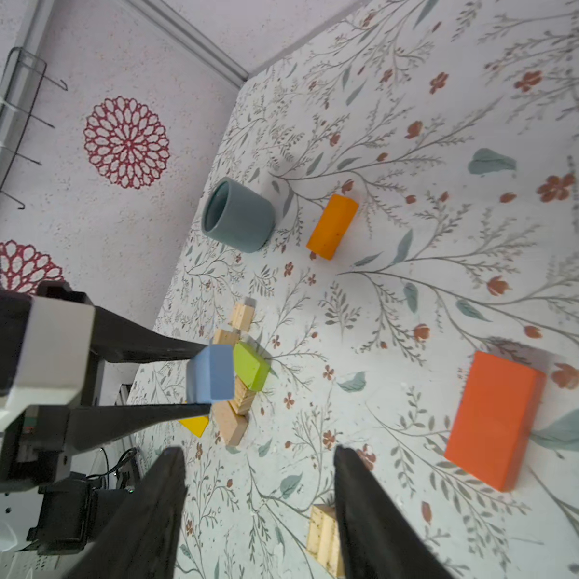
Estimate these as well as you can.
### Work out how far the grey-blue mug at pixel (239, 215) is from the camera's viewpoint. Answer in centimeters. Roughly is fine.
About 40cm.

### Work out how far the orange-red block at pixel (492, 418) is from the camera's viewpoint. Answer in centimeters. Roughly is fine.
About 17cm.

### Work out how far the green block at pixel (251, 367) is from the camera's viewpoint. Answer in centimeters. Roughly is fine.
About 36cm.

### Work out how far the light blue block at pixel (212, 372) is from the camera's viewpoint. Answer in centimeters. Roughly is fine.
About 19cm.

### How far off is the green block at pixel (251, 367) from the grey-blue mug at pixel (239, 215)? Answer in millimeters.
170mm or so.

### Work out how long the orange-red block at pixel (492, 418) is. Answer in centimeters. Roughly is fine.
6cm end to end.

